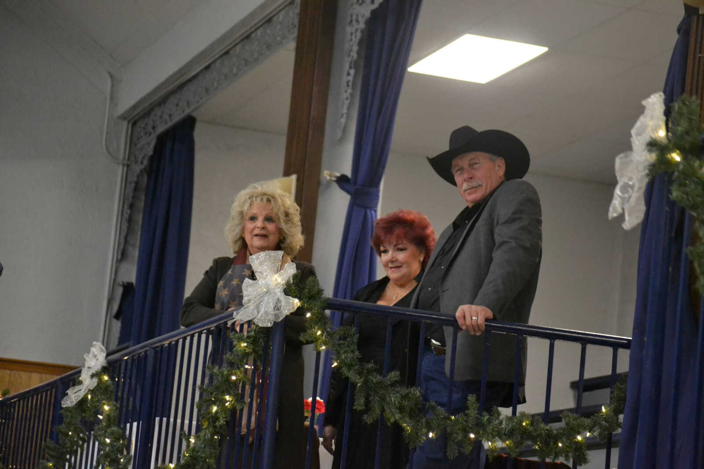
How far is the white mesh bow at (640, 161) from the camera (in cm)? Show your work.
Edges: (658, 91), (623, 228)
Real span ≈ 38.6 cm
Span in the image = √((658 - 623)² + (228 - 91)²) = 141 px
Focal length ≈ 1890 px
Distance = focal length · real span / span in the image = 1890 · 38.6 / 141 = 517.4 cm
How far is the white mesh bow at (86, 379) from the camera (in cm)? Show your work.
Edges: (99, 342), (66, 407)
Real span ≈ 35.2 cm
Span in the image = √((99 - 66)² + (407 - 342)²) = 73 px
Distance = focal length · real span / span in the image = 1890 · 35.2 / 73 = 911.3 cm
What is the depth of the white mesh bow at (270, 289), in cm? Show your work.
Edges: (266, 250), (266, 327)
Real span ≈ 26.7 cm
Span in the image = 327 - 250 = 77 px
Distance = focal length · real span / span in the image = 1890 · 26.7 / 77 = 655.4 cm
